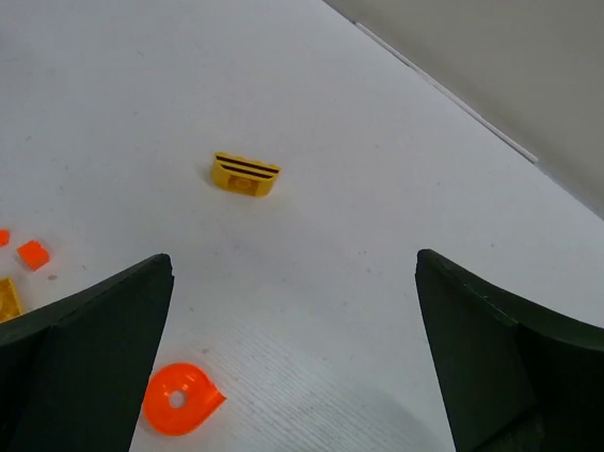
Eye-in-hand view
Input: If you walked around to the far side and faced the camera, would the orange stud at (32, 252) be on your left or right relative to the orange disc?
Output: Right
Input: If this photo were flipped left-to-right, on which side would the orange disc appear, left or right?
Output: Right
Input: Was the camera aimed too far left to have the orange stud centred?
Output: No
